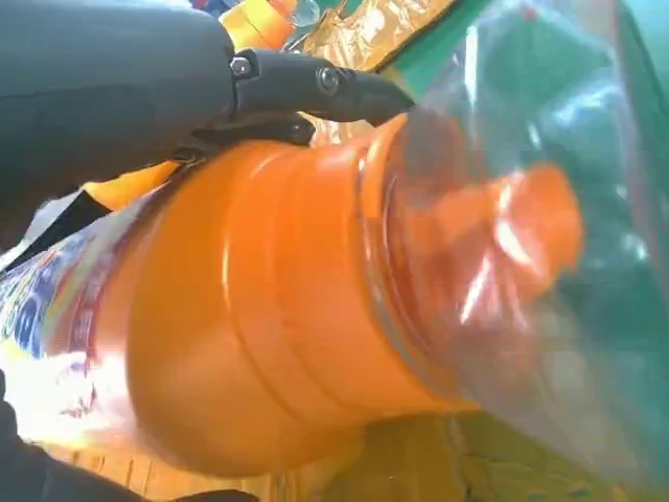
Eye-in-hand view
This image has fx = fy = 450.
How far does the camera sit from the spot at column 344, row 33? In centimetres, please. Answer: 34.7 cm.
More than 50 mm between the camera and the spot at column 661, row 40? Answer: Yep.
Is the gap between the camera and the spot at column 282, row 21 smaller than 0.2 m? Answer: Nope.
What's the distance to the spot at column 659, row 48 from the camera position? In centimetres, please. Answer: 13.0 cm.
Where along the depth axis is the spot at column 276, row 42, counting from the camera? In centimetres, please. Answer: 36.2 cm.
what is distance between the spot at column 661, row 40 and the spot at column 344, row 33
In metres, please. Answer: 0.256 m.
